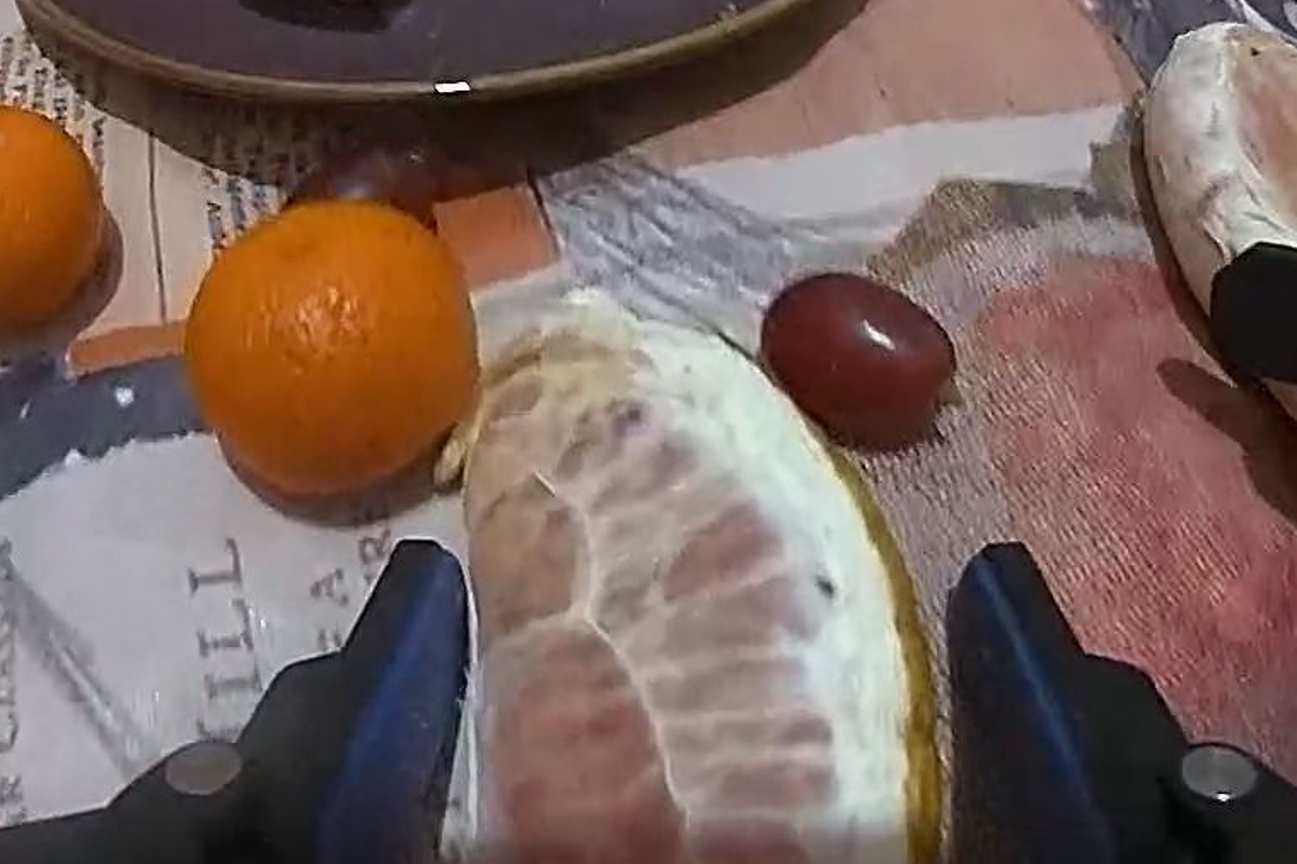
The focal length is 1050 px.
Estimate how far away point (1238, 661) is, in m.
0.12
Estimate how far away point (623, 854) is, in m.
0.09
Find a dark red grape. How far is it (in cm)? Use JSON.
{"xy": [852, 357], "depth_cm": 13.1}
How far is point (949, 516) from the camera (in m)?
0.13
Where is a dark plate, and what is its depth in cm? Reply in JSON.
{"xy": [546, 2], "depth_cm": 18.0}
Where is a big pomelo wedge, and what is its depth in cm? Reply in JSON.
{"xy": [688, 774], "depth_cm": 9.2}
